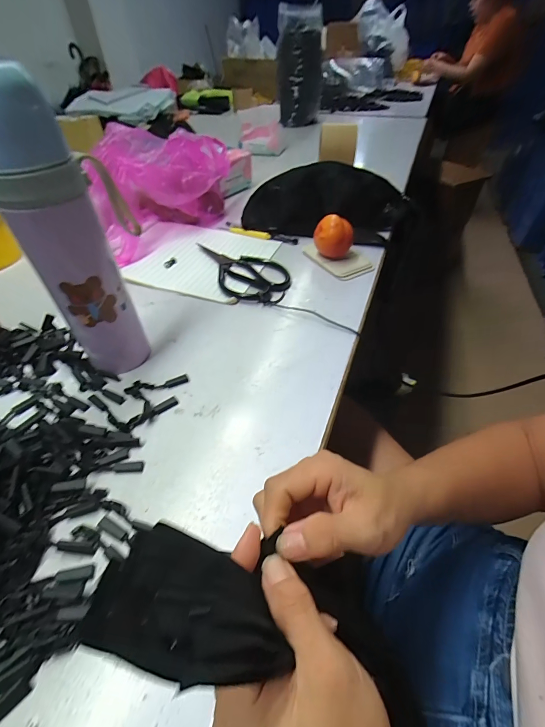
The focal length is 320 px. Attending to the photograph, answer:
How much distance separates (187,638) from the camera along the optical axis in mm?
109

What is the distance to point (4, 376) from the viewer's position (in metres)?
0.346

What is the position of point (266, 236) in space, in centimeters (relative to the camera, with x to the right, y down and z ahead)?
(-1.1, -21.7, 55.2)

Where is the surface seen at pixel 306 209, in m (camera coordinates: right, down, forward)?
(0.057, -0.259, 0.543)

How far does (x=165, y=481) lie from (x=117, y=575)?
0.160 metres

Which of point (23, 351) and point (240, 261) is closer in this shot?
point (23, 351)

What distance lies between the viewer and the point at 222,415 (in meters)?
0.313

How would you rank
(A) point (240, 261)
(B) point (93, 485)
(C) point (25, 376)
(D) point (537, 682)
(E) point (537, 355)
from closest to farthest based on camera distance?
1. (D) point (537, 682)
2. (B) point (93, 485)
3. (C) point (25, 376)
4. (A) point (240, 261)
5. (E) point (537, 355)

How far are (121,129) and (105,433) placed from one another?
473mm

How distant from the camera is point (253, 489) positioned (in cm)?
26.1

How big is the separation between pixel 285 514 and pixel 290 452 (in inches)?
3.92

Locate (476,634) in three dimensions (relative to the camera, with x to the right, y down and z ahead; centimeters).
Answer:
(15.0, 20.0, 23.9)

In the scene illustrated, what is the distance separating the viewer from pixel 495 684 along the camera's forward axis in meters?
0.210

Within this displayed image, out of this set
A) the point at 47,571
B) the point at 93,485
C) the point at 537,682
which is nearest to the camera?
the point at 537,682

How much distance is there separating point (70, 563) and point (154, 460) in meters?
0.087

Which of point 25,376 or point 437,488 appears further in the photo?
point 25,376

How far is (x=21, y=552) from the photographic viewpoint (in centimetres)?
22.2

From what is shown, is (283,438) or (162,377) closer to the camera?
(283,438)

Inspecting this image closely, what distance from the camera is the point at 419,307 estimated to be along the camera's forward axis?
182.9 cm

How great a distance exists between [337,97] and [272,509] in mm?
1779

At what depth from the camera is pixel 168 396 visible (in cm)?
32.5

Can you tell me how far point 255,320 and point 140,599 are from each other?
331 millimetres

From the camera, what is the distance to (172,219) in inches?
23.29
